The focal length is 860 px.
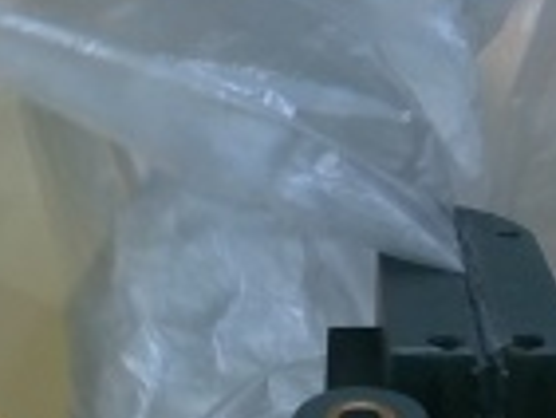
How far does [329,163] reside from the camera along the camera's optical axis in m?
0.11

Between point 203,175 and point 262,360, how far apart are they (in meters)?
0.04

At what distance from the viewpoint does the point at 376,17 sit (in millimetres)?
124

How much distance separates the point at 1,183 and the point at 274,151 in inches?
5.42

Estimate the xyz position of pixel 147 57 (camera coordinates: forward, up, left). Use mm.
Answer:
(119, 20, 17)

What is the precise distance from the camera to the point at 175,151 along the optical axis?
12.2cm

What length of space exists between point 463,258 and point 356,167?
19 millimetres

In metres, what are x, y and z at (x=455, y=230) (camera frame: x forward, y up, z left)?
(0.112, -0.003, -0.024)

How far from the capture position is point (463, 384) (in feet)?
0.26

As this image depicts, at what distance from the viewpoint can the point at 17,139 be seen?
23.0cm

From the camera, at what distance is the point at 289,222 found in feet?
0.39

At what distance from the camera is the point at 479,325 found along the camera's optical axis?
8.6 cm

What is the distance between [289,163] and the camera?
0.11 meters

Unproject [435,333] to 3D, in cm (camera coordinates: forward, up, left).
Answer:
(8.3, -1.2, -1.6)

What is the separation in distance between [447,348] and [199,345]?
76 mm

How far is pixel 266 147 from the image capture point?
115mm
